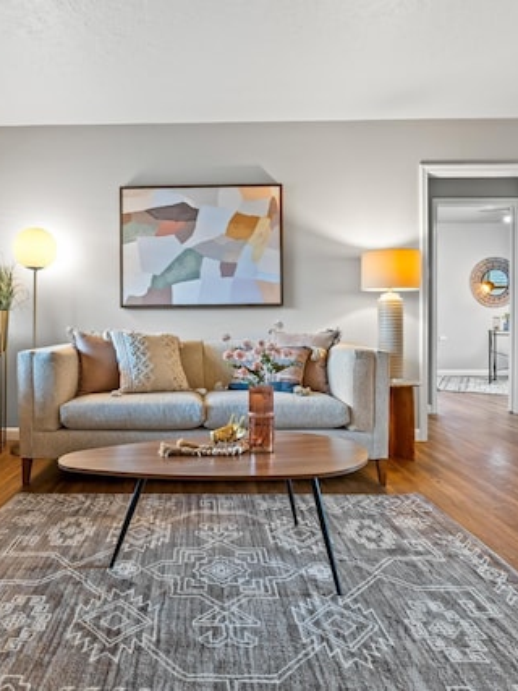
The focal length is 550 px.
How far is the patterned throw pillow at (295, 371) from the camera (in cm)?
339.6
